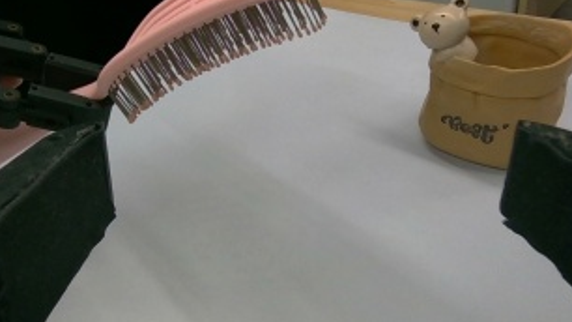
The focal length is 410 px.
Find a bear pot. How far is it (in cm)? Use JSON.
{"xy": [494, 90], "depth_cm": 22.7}
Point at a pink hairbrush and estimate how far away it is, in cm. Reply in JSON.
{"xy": [217, 14], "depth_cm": 17.5}
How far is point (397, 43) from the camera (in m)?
0.418
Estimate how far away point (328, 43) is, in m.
0.452
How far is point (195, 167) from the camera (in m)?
0.332
